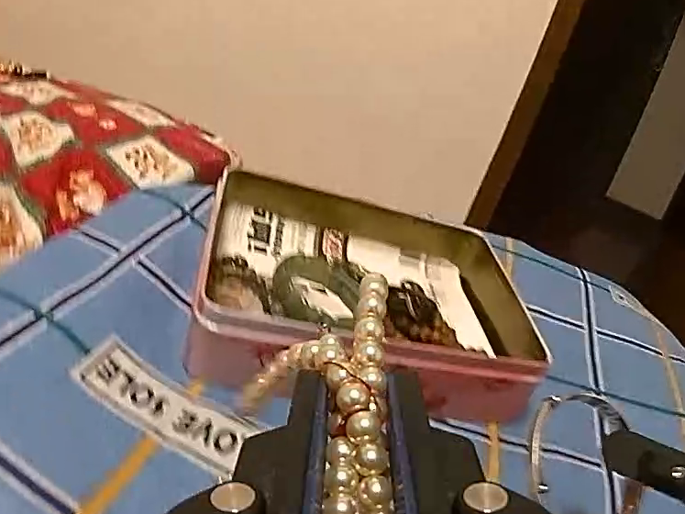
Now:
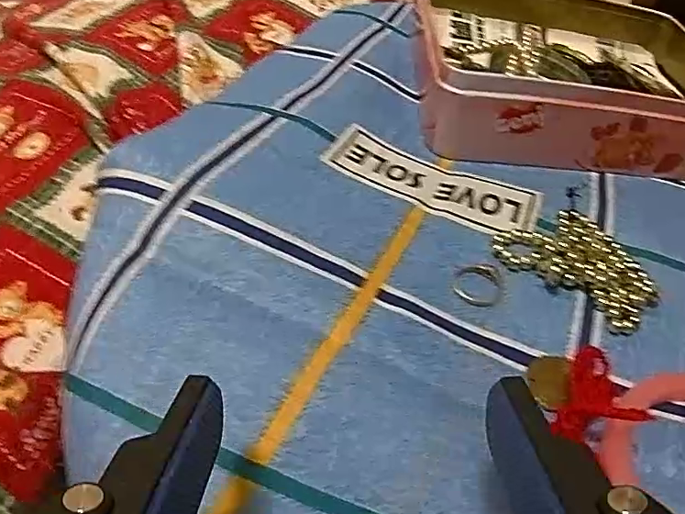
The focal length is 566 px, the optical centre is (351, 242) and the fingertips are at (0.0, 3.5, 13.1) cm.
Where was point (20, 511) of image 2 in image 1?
out of view
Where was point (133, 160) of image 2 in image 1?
out of view
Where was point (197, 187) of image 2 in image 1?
out of view
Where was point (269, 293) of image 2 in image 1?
out of view
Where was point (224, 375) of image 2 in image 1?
out of view
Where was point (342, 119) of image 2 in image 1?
[103, 329]
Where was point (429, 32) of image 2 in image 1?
[212, 244]
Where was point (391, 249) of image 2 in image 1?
[111, 482]
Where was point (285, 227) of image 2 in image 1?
[16, 447]
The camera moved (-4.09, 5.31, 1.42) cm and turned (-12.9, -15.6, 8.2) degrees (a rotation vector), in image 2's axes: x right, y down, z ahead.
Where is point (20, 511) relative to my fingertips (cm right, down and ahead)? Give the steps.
Match in image 1: out of view, so can't triangulate
Estimated depth ≈ 15.7 cm
Right of the camera ≈ -11.6 cm
Down from the camera ≈ 9.4 cm
Offset = (right, down, depth) - fingertips = (-11.6, 9.4, 15.7) - (0.0, 3.5, 13.1) = (-11.6, 5.9, 2.6) cm
Between the fingers? no
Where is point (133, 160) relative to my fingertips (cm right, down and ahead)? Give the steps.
Match in image 1: out of view, so can't triangulate
Estimated depth ≈ 22.2 cm
Right of the camera ≈ -9.1 cm
Down from the camera ≈ -3.4 cm
Offset = (right, down, depth) - fingertips = (-9.1, -3.4, 22.2) - (0.0, 3.5, 13.1) = (-9.1, -6.9, 9.1) cm
Between the fingers? no
